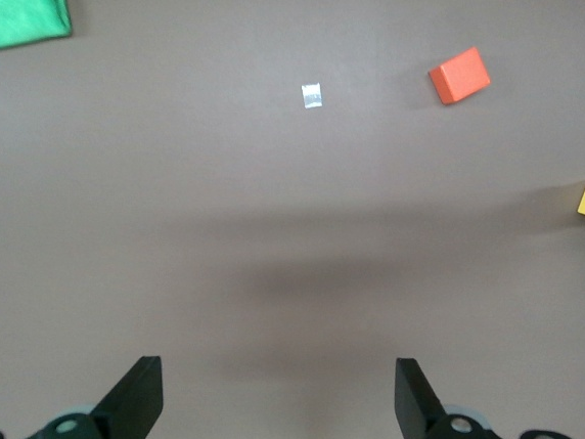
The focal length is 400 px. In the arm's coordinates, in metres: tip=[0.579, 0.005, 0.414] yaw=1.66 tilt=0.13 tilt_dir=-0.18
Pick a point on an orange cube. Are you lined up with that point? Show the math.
Orange cube: at (461, 75)
Where the gripper would land: (308, 197)
Error right in the picture ~ 0.194 m
Error up in the picture ~ 0.159 m
Picture right, in the arm's axes = (cos(yaw), sin(yaw)) = (cos(1.66), sin(1.66)) = (-0.089, 0.996)
Picture up, in the arm's axes = (-sin(yaw), cos(yaw)) = (-0.996, -0.089)
Move = error right * picture right + error up * picture up = 0.194 * (-0.089, 0.996) + 0.159 * (-0.996, -0.089) = (-0.176, 0.179) m
Target = tip + move = (0.579, 0.005) + (-0.176, 0.179) = (0.403, 0.184) m
Distance to move = sqrt((-0.176)**2 + 0.179**2) = 0.251 m
Lined up (within 0.02 m)? 0.251 >= 0.02, so no
